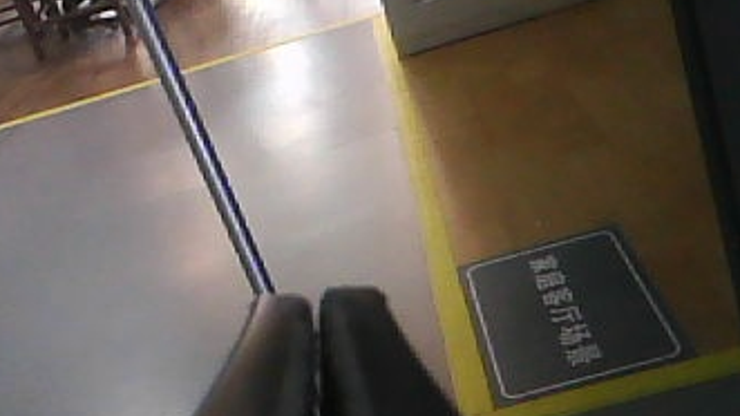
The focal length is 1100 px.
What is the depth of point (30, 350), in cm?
240.5
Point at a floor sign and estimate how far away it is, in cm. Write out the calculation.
Pixel: (571, 312)
Endpoints: (480, 337), (652, 290)
Size in pixels = √((652 − 480)² + (337 − 290)²) = 178 px
Physical size ≈ 29.8 cm
Distance = focal length × physical size ÷ size in pixels = 1100 × 29.8 ÷ 178 = 184.2 cm
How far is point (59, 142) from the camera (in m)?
3.772
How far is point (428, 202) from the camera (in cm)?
243.8
